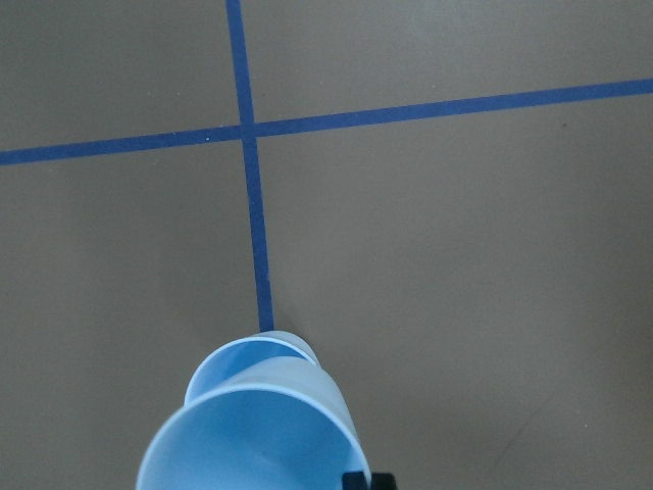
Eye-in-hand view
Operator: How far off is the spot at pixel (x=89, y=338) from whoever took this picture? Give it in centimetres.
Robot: 32.7
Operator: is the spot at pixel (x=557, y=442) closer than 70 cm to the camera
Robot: yes
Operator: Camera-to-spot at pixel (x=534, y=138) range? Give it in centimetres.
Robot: 32.1
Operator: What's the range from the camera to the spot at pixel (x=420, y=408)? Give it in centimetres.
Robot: 32.2
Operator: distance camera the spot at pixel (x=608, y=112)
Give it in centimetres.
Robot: 32.0
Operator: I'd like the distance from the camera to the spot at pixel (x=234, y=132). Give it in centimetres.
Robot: 32.5
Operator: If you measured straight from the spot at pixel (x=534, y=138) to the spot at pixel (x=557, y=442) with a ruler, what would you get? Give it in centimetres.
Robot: 20.8
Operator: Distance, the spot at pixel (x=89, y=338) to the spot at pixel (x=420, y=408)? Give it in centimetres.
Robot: 23.5
